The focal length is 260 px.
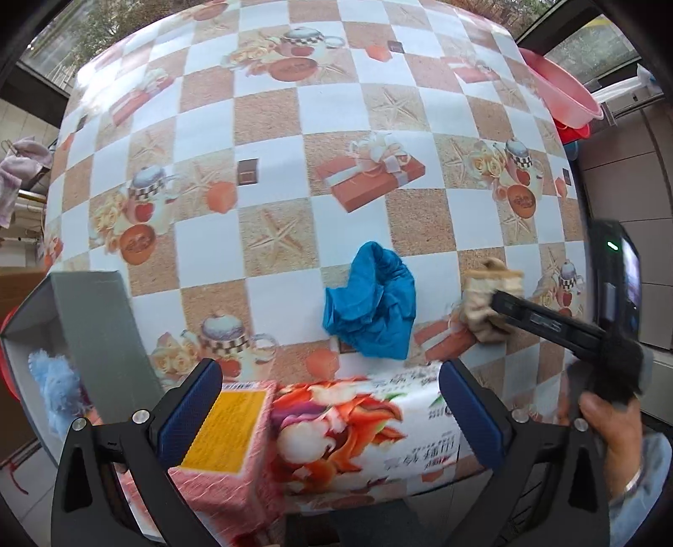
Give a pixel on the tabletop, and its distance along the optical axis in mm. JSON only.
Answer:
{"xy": [278, 114], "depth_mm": 207}

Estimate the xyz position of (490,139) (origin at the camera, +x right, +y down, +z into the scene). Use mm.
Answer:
(187, -172, 223)

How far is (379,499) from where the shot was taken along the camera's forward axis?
0.774 ft

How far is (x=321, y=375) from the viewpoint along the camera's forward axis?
8.96 inches

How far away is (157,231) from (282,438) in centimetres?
21.5

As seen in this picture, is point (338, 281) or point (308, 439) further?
point (338, 281)

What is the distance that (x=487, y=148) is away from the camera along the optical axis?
0.735ft

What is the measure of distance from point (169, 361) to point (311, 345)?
14.7cm

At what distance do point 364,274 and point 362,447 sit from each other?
5.39 inches

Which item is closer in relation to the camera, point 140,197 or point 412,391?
point 412,391

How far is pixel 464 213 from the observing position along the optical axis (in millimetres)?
227

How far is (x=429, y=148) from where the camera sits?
220 mm

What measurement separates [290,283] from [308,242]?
3.8 centimetres

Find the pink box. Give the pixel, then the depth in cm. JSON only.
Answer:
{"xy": [223, 436], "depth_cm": 13.5}

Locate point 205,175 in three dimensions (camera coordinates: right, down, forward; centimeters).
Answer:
(-11.7, -10.5, 20.7)

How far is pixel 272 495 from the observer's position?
0.405ft

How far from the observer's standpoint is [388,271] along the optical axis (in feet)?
0.715

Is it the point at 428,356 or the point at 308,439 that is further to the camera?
the point at 428,356

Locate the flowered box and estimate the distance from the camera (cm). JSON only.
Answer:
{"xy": [361, 424], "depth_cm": 16.6}

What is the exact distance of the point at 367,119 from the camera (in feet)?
0.700
